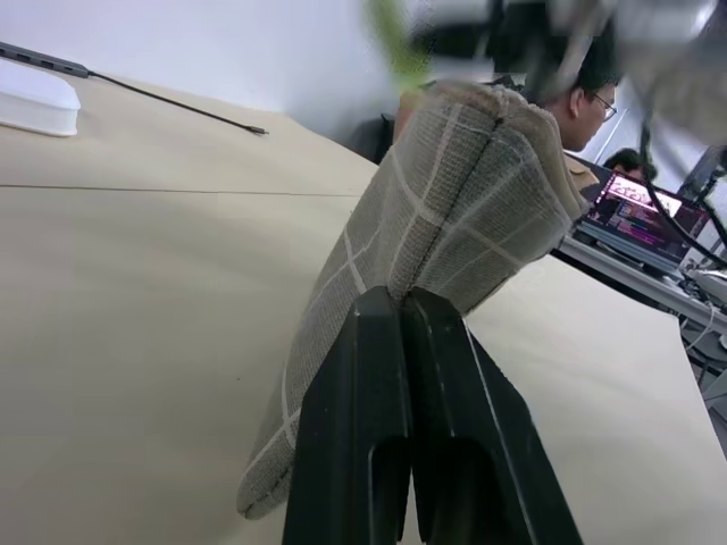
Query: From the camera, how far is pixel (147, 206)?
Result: Maybe 29.5 cm.
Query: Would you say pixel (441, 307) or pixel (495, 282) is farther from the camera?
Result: Looks like pixel (495, 282).
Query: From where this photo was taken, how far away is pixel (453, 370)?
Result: Its depth is about 6.6 cm.
